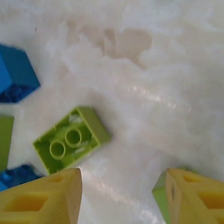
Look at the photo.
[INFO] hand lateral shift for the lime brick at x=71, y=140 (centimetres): left 3.6
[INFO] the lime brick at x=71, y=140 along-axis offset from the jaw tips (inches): 2.3
